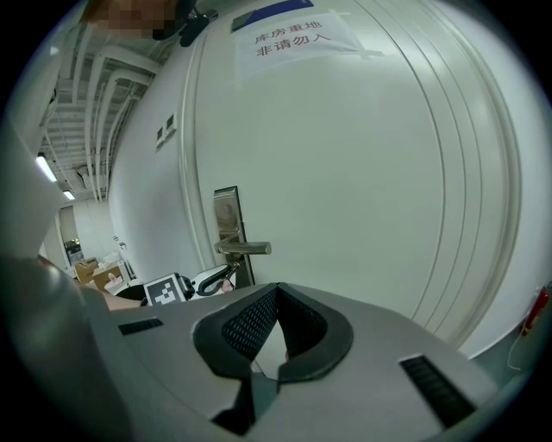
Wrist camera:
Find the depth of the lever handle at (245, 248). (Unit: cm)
approx. 23.5 cm
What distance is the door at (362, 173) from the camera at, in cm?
approx. 19.6 cm
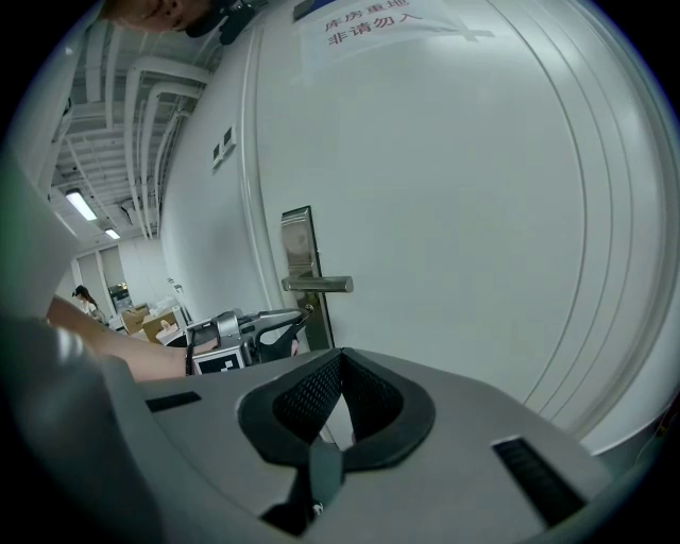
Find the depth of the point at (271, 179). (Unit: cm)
approx. 29.3 cm
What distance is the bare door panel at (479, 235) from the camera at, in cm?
approx. 16.3 cm
